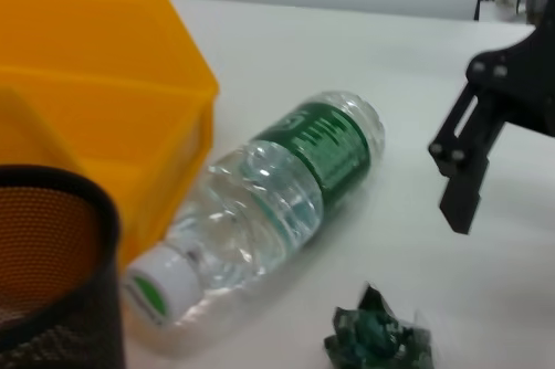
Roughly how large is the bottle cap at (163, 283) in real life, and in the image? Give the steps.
Physical size ≈ 3.1 cm
Edges: (133, 310), (188, 262)
Size in pixels = sqrt((188 - 133)^2 + (310 - 262)^2) = 73 px
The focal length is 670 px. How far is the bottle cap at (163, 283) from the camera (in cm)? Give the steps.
Distance = focal length * physical size / size in pixels = 670 * 3.1 / 73 = 28.5 cm
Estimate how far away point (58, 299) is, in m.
0.18
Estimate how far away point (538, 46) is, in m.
0.28
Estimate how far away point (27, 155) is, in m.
0.27
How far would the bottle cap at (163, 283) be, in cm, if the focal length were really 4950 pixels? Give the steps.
Distance = focal length * physical size / size in pixels = 4950 * 3.1 / 73 = 210.2 cm
